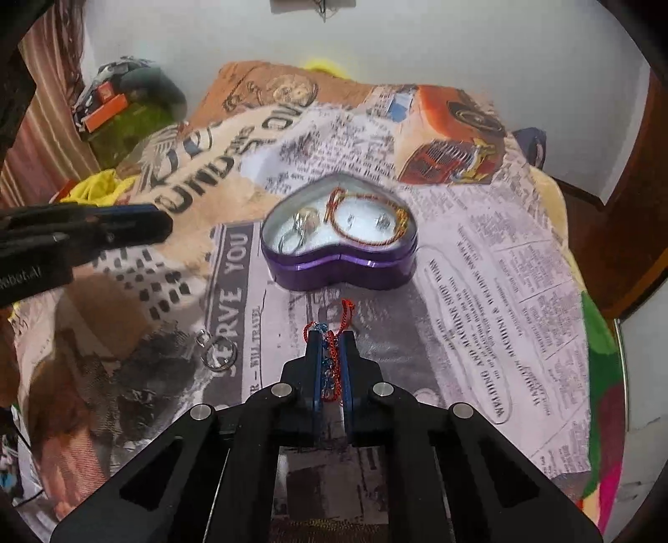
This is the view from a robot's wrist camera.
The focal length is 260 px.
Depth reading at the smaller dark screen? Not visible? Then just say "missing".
missing
From where this photo was taken, how far away is the point at 367,354?
about 13.0 centimeters
is there a tin here
yes
How far is the point at 278,265 to the point at 279,184?
about 11.8 centimeters
